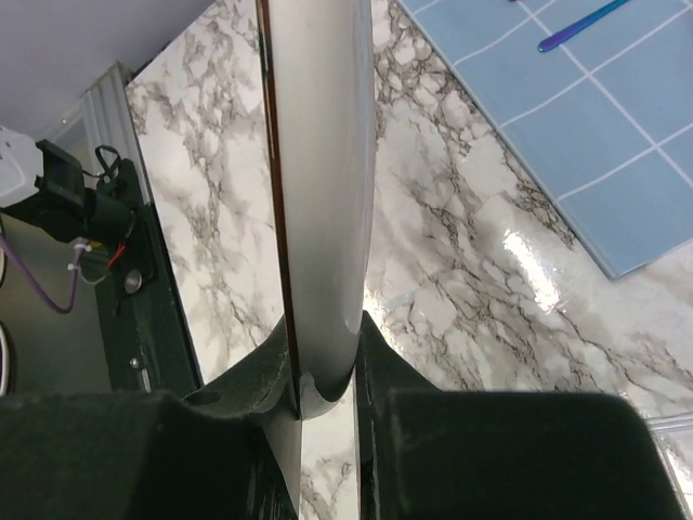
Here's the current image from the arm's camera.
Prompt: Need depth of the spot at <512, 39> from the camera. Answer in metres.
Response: About 0.383 m.

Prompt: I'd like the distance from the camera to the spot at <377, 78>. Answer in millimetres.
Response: 443 mm, roughly.

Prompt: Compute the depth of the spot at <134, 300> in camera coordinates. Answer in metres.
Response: About 0.532 m.

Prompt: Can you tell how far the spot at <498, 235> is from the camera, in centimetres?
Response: Roughly 35.4 cm from the viewpoint.

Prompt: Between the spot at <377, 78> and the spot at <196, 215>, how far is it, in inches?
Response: Approximately 10.5 in.

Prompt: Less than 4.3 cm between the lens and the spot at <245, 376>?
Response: no

